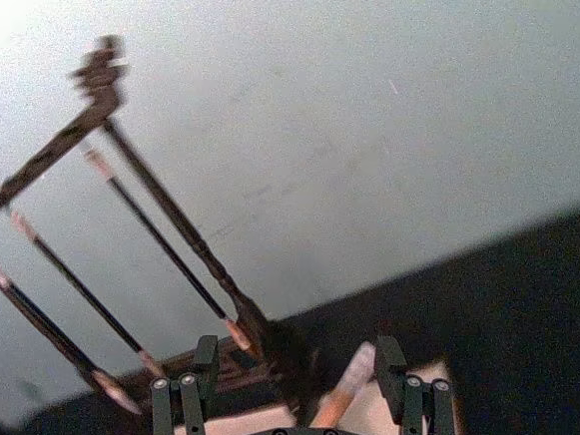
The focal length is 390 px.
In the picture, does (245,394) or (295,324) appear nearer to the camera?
(245,394)

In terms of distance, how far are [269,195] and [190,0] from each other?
225 mm

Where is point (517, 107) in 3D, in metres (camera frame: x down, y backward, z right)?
(-0.108, -0.388, 0.222)

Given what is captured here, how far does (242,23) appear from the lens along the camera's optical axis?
39.7cm

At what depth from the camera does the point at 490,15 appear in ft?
1.168

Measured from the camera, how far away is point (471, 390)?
31.5 centimetres

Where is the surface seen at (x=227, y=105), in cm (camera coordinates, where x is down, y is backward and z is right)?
(-12.6, -44.1, -7.1)

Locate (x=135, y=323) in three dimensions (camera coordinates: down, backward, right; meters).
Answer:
(0.180, -0.651, -0.261)

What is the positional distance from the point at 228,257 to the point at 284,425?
0.758ft

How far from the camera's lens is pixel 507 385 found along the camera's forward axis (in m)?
0.301

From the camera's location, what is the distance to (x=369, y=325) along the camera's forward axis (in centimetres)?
45.2

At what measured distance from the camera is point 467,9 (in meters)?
0.357

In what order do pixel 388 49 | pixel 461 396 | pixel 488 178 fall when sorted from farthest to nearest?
pixel 488 178 > pixel 388 49 > pixel 461 396

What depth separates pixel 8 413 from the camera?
899 mm

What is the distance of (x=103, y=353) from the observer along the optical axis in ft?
2.332

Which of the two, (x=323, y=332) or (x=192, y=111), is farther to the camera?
(x=323, y=332)

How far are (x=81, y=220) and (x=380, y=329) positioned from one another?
443mm

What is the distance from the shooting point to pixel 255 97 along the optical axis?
0.430 metres

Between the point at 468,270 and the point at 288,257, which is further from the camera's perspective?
the point at 288,257

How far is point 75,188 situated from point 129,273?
0.494 feet

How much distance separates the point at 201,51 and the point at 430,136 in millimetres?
259

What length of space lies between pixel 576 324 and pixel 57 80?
0.584 metres

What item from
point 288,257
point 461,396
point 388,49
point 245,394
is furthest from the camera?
point 288,257
